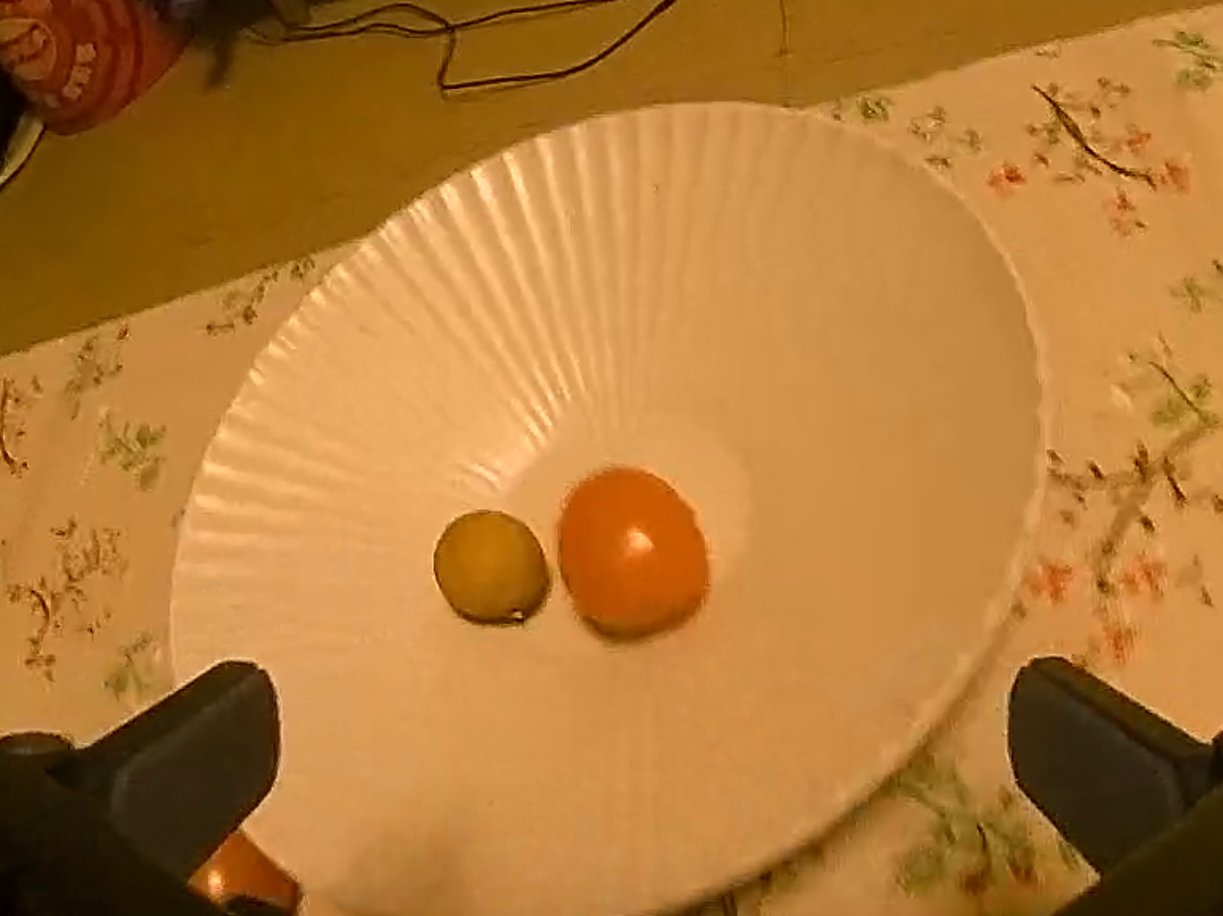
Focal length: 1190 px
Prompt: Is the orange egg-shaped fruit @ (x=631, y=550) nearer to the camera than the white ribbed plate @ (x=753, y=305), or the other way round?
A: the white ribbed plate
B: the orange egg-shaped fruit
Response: B

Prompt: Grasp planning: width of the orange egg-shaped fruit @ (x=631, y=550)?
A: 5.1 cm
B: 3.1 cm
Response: B

